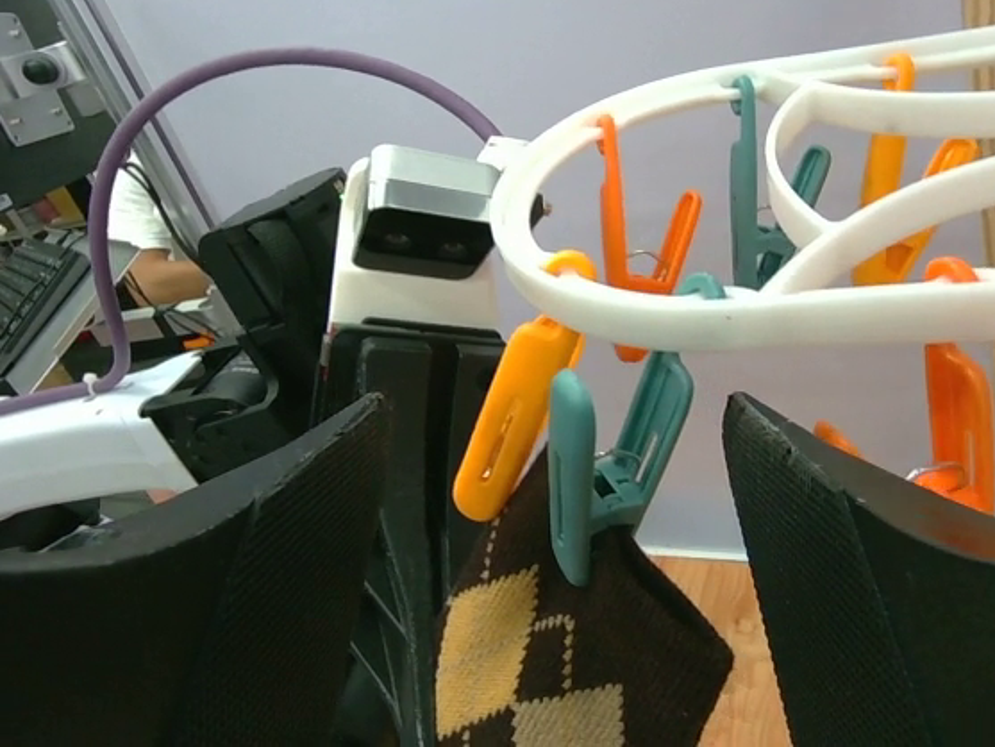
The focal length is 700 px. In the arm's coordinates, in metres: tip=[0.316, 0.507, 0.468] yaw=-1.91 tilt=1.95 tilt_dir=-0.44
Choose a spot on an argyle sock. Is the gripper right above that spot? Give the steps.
Argyle sock: at (613, 662)
Spot straight below the gripper: (589, 510)
Error right in the picture ≈ -0.001 m
Error up in the picture ≈ -0.018 m
Picture right, in the arm's axes = (cos(yaw), sin(yaw)) = (cos(-1.91), sin(-1.91)) = (-0.333, -0.943)
Picture up, in the arm's axes = (-sin(yaw), cos(yaw)) = (0.943, -0.333)
Move = error right × picture right + error up × picture up = -0.001 × (-0.333, -0.943) + (-0.018) × (0.943, -0.333) = (-0.017, 0.007) m
New position = tip + move = (0.316, 0.507) + (-0.017, 0.007) = (0.299, 0.514) m
Length of the move = √((-0.017)² + 0.007²) = 0.018 m
Lined up (within 0.02 m)? 0.018 < 0.02, so yes
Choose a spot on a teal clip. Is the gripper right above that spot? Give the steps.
Teal clip: at (597, 492)
Spot straight below the gripper: (589, 510)
Error right in the picture ≈ 0.003 m
Error up in the picture ≈ 0.003 m
Picture right, in the arm's axes = (cos(yaw), sin(yaw)) = (cos(-1.91), sin(-1.91)) = (-0.333, -0.943)
Picture up, in the arm's axes = (-sin(yaw), cos(yaw)) = (0.943, -0.333)
Move = error right × picture right + error up × picture up = 0.003 × (-0.333, -0.943) + 0.003 × (0.943, -0.333) = (0.002, -0.004) m
New position = tip + move = (0.316, 0.507) + (0.002, -0.004) = (0.318, 0.503) m
Length of the move = √(0.002² + (-0.004)²) = 0.004 m
Lined up (within 0.02 m)? 0.004 < 0.02, so yes
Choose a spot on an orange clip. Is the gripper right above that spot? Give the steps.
Orange clip: at (542, 349)
Spot straight below the gripper: (589, 510)
Error right in the picture ≈ -0.002 m
Error up in the picture ≈ 0.016 m
Picture right, in the arm's axes = (cos(yaw), sin(yaw)) = (cos(-1.91), sin(-1.91)) = (-0.333, -0.943)
Picture up, in the arm's axes = (-sin(yaw), cos(yaw)) = (0.943, -0.333)
Move = error right × picture right + error up × picture up = -0.002 × (-0.333, -0.943) + 0.016 × (0.943, -0.333) = (0.016, -0.003) m
New position = tip + move = (0.316, 0.507) + (0.016, -0.003) = (0.332, 0.504) m
Length of the move = √(0.016² + (-0.003)²) = 0.016 m
Lined up (within 0.02 m)? 0.016 < 0.02, so yes
